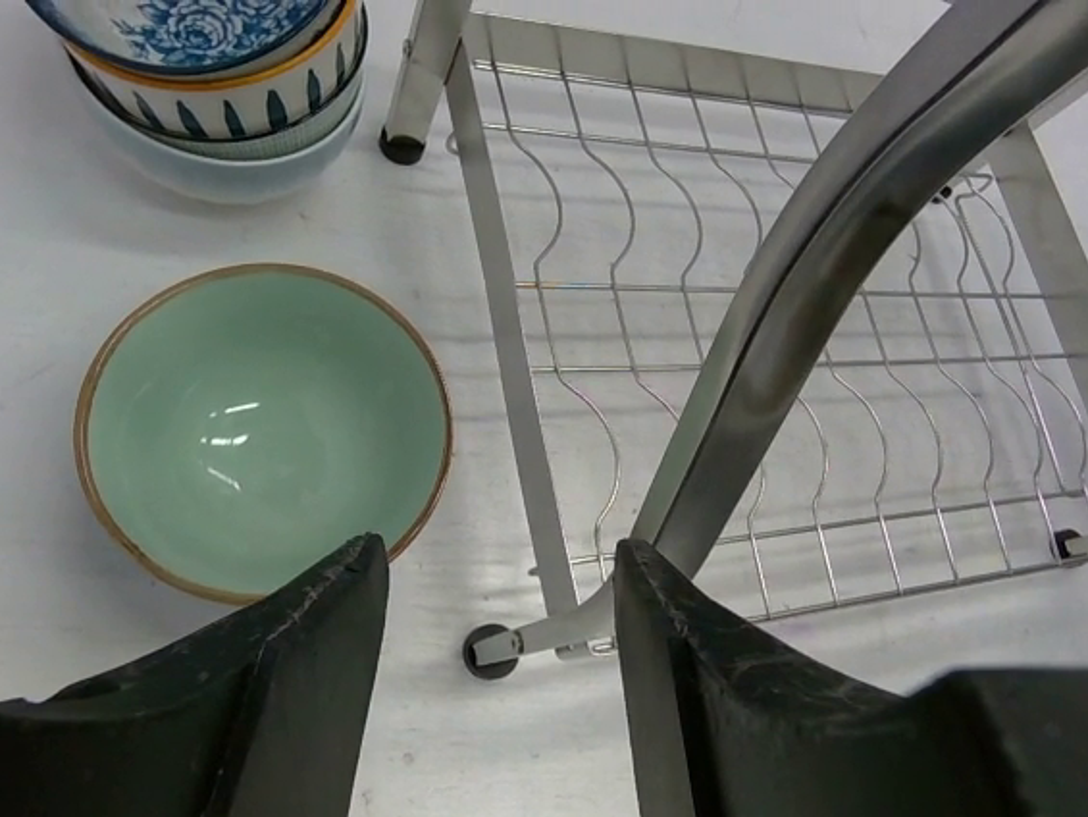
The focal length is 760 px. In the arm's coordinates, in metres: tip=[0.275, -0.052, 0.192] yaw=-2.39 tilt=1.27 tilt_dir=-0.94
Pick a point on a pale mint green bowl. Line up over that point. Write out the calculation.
Pale mint green bowl: pixel (262, 409)
Where the gripper would land: (355, 656)
Error right in the picture ≈ -0.048 m
Error up in the picture ≈ 0.089 m
Picture right, in the arm's axes = (cos(yaw), sin(yaw)) = (cos(-2.39), sin(-2.39)) = (-0.731, -0.683)
Picture up, in the arm's axes = (-sin(yaw), cos(yaw)) = (0.683, -0.731)
Move = error right × picture right + error up × picture up = -0.048 × (-0.731, -0.683) + 0.089 × (0.683, -0.731) = (0.096, -0.032) m
New position = tip + move = (0.275, -0.052) + (0.096, -0.032) = (0.371, -0.084) m
Length of the move = √(0.096² + (-0.032)²) = 0.101 m
Lined up before the move (within 0.02 m)? 0.101 ≥ 0.02, so no
